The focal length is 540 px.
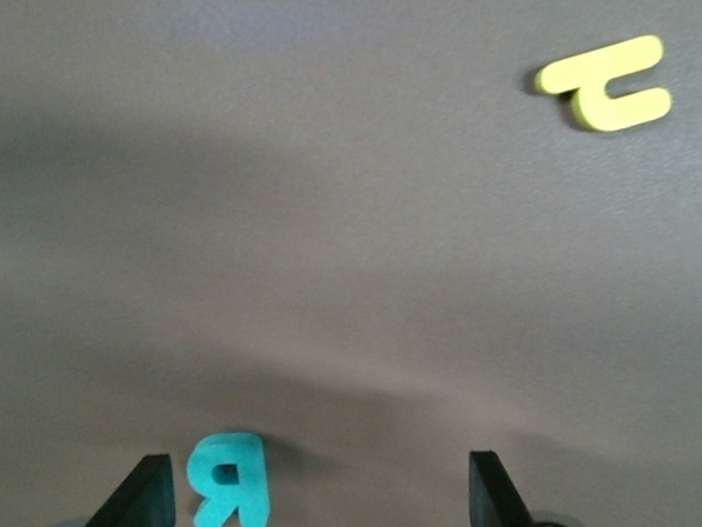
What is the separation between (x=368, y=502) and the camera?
18.8cm

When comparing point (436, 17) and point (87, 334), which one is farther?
point (87, 334)

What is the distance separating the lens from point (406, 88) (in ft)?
0.53

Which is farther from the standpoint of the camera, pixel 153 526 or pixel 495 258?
pixel 495 258

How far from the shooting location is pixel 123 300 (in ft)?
0.58

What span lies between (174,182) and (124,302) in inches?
1.72

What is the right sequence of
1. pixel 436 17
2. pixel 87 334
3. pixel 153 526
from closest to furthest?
pixel 153 526
pixel 436 17
pixel 87 334

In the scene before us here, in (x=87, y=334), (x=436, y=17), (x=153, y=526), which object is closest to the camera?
(x=153, y=526)

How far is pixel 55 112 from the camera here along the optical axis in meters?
0.17

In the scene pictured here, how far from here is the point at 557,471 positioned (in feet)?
0.60

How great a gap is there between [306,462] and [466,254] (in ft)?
0.30

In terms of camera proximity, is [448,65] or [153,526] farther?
[448,65]

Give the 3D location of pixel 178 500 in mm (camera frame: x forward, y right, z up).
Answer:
(190, -62, -85)

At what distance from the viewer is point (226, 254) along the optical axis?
17.2 centimetres

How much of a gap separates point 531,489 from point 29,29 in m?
0.22

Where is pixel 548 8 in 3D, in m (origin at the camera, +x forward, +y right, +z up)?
(0.154, 0.057, 0.074)

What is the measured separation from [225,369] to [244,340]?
0.041 feet

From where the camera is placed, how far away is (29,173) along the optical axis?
16.9 cm

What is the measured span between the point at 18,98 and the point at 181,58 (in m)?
0.05

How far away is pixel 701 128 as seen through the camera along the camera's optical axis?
15.9 cm

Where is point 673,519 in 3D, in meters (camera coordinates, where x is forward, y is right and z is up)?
(0.186, 0.115, -0.091)

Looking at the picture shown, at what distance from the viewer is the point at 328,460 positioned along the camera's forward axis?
0.606 feet
